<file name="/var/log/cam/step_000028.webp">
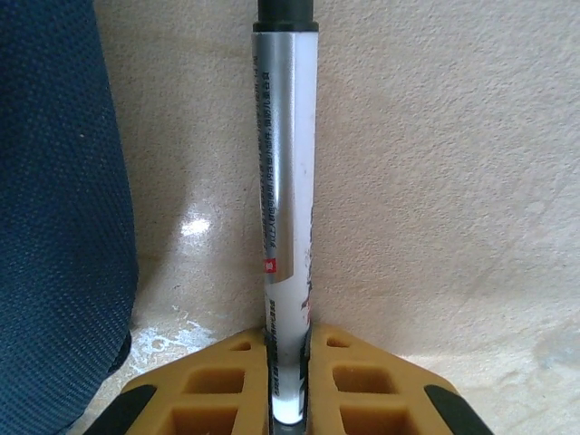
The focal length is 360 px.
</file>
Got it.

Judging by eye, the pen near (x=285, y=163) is 6 cm from the camera.
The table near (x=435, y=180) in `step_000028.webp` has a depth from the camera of 7 cm.
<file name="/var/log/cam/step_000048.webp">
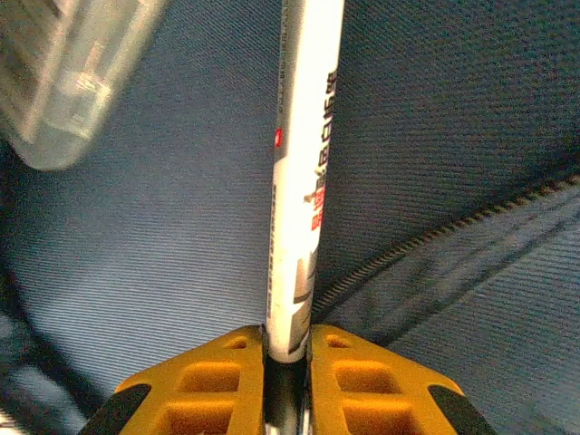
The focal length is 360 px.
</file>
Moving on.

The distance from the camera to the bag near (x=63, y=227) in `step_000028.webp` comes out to 6 cm.
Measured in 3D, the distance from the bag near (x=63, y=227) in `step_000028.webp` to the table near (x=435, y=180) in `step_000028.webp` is 7 cm.
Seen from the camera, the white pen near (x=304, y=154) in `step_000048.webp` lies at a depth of 6 cm.
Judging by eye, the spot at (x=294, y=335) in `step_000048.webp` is 7 cm from the camera.
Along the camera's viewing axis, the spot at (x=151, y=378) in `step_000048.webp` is 7 cm out.
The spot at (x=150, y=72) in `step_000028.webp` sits 7 cm from the camera.
